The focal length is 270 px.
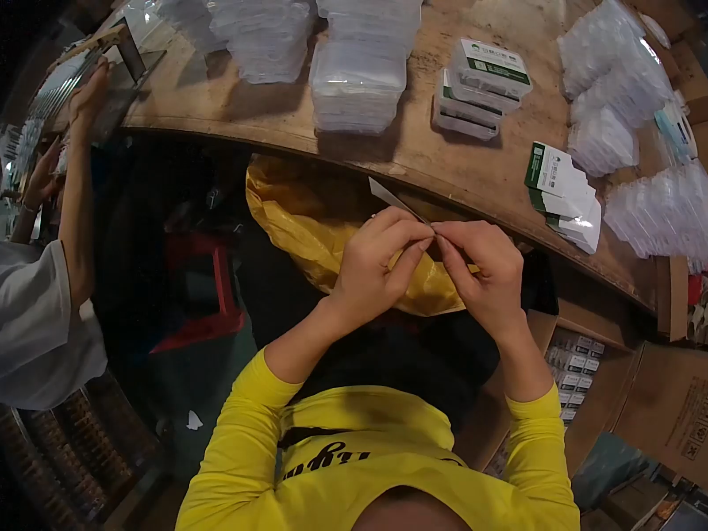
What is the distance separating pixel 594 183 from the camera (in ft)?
1.011

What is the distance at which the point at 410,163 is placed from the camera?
0.985 feet

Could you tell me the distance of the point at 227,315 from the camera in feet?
2.661

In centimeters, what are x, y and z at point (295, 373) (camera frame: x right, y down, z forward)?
(-6.1, 10.7, 25.5)

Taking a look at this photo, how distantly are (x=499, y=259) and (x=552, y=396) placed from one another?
20.9 centimetres

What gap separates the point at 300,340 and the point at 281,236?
0.206 metres

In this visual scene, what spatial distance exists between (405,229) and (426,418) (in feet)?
0.949

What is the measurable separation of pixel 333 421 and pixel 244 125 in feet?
1.333

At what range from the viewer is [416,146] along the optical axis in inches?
11.78

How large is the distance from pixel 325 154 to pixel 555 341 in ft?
2.718

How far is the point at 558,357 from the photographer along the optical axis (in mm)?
607

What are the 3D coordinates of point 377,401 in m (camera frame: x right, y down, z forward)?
(0.029, 0.189, 0.342)

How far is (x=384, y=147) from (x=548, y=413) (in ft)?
1.245

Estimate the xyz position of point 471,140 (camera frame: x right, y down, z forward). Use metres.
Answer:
(0.147, -0.166, 0.302)

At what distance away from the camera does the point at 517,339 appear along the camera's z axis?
20.8 centimetres

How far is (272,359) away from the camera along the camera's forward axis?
10.28 inches

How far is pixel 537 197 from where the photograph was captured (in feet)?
0.979

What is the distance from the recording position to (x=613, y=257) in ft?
0.995
